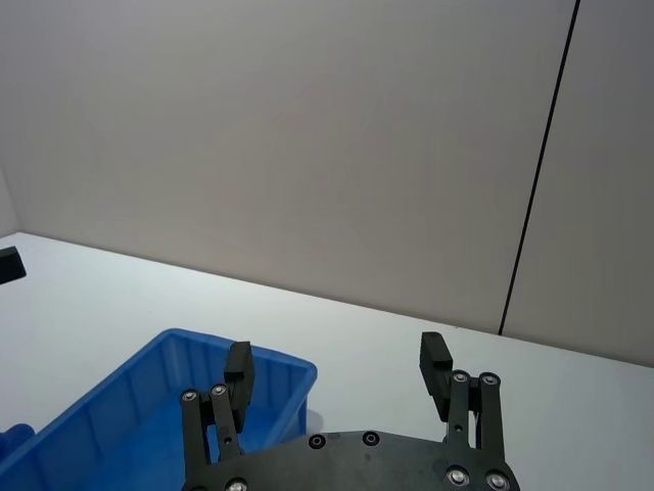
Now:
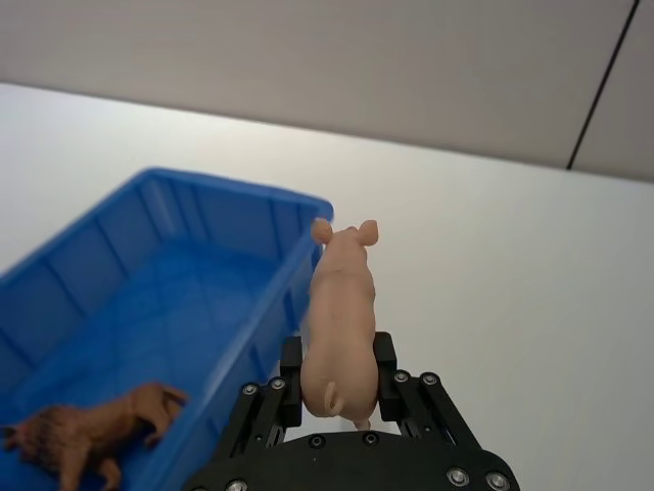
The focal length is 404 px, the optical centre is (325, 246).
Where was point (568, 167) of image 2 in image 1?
[499, 333]
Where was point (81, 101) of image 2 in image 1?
[95, 255]
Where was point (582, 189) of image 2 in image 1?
[511, 352]
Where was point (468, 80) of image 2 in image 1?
[418, 264]
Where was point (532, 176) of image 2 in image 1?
[472, 339]
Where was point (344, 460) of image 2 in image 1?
on the gripper
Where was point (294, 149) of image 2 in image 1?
[281, 309]
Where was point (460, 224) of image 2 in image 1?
[416, 380]
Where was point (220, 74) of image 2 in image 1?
[222, 244]
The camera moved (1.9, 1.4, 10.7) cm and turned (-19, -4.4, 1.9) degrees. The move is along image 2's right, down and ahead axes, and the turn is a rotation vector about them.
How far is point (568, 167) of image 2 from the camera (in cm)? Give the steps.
In image 1: (499, 333)
Lens distortion: small
With the camera's turn undone = (499, 333) rotated by (19, 4.4, -1.9) degrees = (535, 192)
Disparity in x = 535 - 568 = -33 px
Pixels from centre = 535 - 325 = 210 px
Depth = (focal length * move right - pixels from centre * move ahead) / disparity = (404 * 1.9 - 210 * 10.7) / (-33) = (767.6 - 2247) / (-33) = -1479.4 / (-33) = 44.8 cm
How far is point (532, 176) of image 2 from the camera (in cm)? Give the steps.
In image 1: (472, 339)
Lens distortion: small
With the camera's turn undone = (472, 339) rotated by (19, 4.4, -1.9) degrees = (506, 198)
Disparity in x = 506 - 532 = -26 px
Pixels from centre = 506 - 325 = 181 px
Depth = (focal length * move right - pixels from centre * move ahead) / disparity = (404 * 1.9 - 181 * 10.7) / (-26) = (767.6 - 1936.7) / (-26) = -1169.1 / (-26) = 45.0 cm
